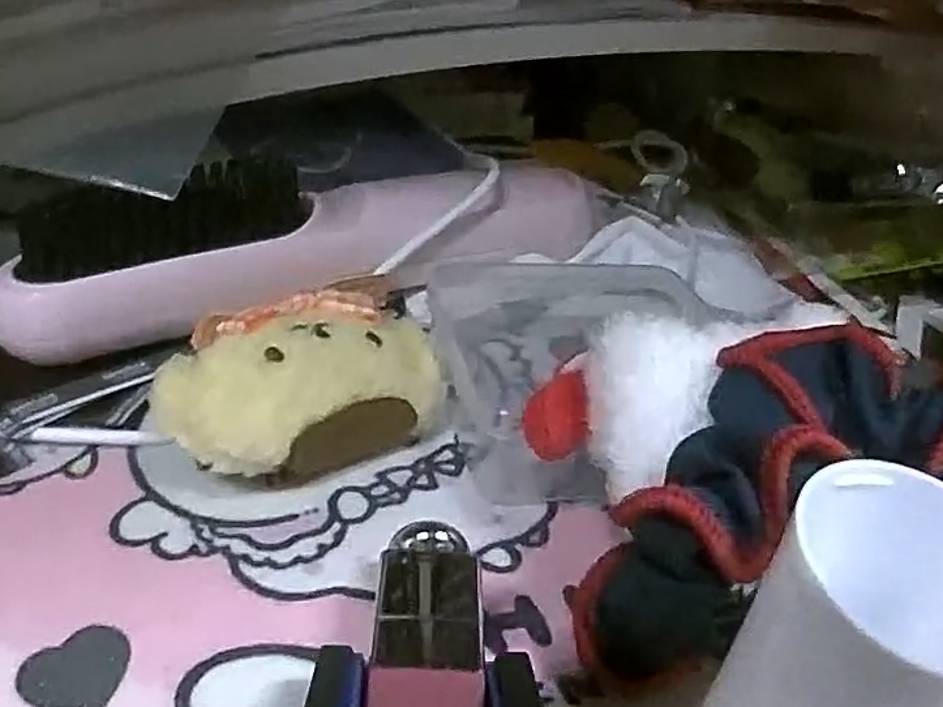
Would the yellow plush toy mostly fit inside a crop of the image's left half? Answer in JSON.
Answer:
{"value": "yes"}
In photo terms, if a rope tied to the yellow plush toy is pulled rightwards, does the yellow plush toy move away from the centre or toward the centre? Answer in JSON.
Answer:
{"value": "toward the centre"}
